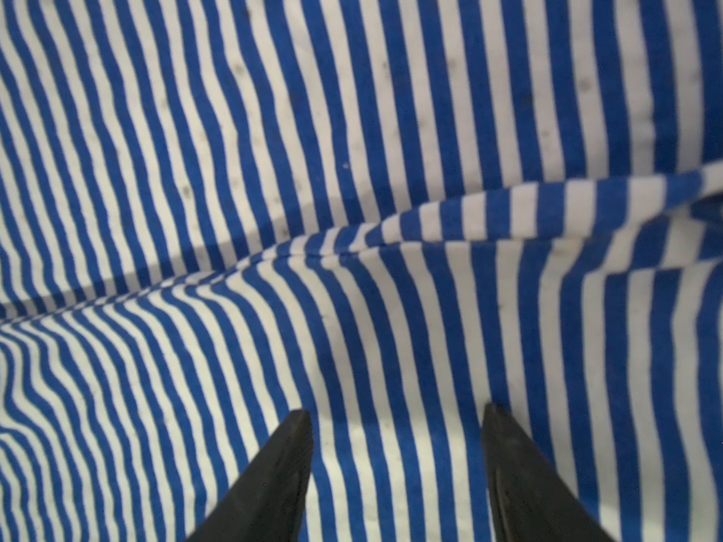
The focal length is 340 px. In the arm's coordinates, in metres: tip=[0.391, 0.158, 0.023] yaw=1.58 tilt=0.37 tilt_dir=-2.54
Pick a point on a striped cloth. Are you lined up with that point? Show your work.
Striped cloth: at (381, 185)
Where the gripper would land: (394, 409)
Offset right in the image ~ -0.004 m
Offset up in the image ~ 0.062 m
Image right, in the arm's axes = (cos(yaw), sin(yaw)) = (cos(1.58), sin(1.58)) = (-0.009, 1.000)
Image up, in the arm's axes = (-sin(yaw), cos(yaw)) = (-1.000, -0.009)
Move = offset right * image right + offset up * image up = -0.004 * (-0.009, 1.000) + 0.062 * (-1.000, -0.009) = (-0.062, -0.005) m
Target = tip + move = (0.391, 0.158) + (-0.062, -0.005) = (0.329, 0.153) m
Distance to move = sqrt((-0.062)**2 + (-0.005)**2) = 0.062 m
Lined up (within 0.02 m)? 0.062 >= 0.02, so no
